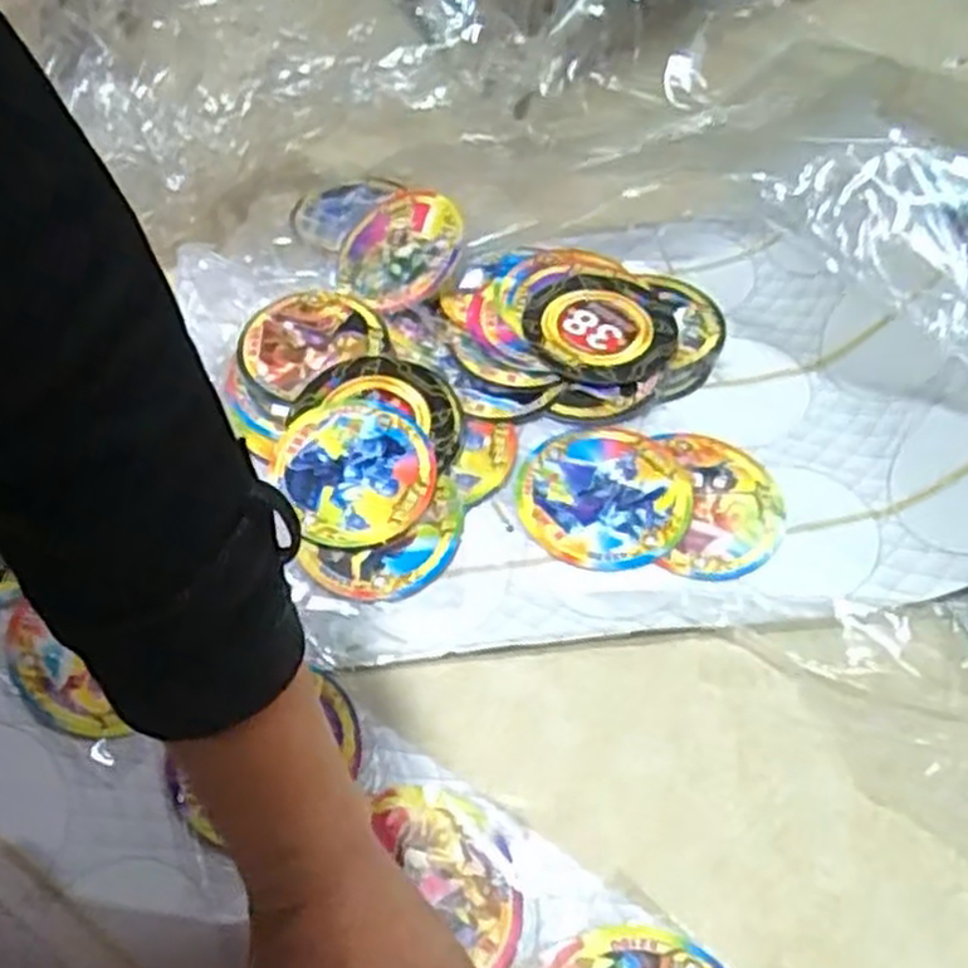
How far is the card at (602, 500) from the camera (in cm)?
54.6
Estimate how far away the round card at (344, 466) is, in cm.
55.8
